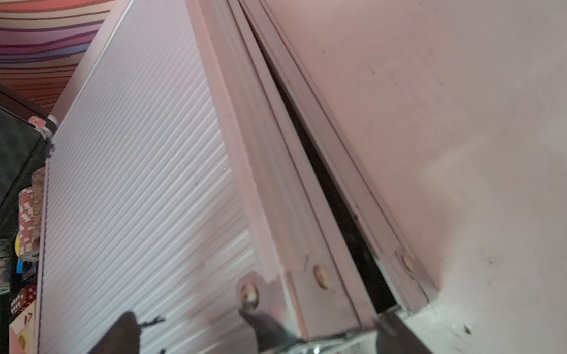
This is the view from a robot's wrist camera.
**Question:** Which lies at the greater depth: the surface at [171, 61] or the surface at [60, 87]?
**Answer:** The surface at [60, 87]

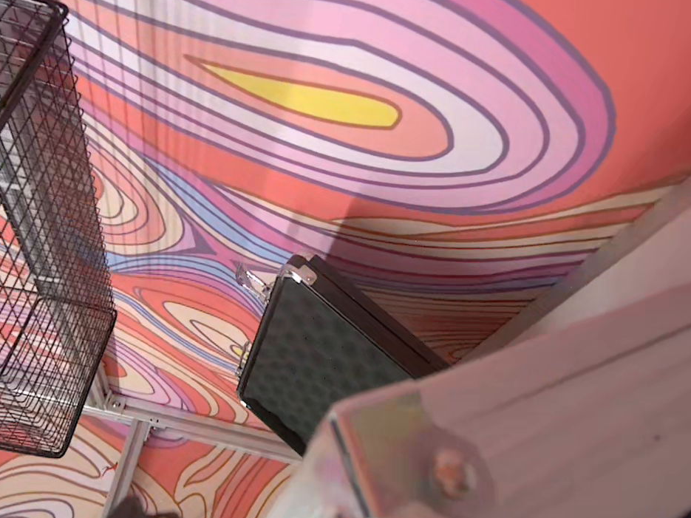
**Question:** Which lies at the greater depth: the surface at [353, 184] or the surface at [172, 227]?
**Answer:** The surface at [172, 227]

